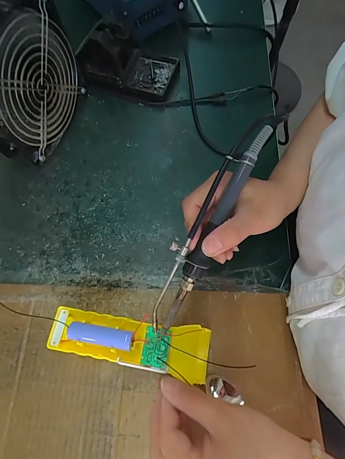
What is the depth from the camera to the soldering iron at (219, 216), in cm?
24.2
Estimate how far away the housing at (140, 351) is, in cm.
27.1
